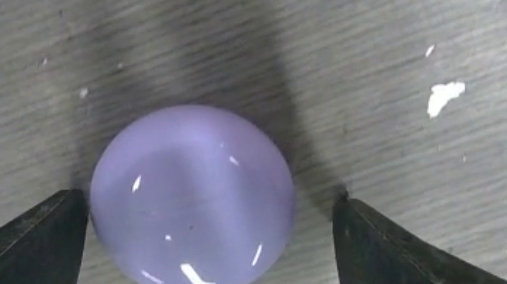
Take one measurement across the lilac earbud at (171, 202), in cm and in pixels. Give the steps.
Physical size: about 4.8 cm
Edges: (90, 202), (294, 202)
Apparent size = 294 - 90 = 204 px
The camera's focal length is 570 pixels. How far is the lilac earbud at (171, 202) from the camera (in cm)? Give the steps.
Depth = focal length * physical size / apparent size = 570 * 4.8 / 204 = 13.4 cm
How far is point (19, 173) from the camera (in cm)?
14.8
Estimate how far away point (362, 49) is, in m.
0.134
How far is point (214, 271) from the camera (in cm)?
13.3
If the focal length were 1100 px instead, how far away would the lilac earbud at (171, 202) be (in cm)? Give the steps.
Depth = focal length * physical size / apparent size = 1100 * 4.8 / 204 = 25.9 cm
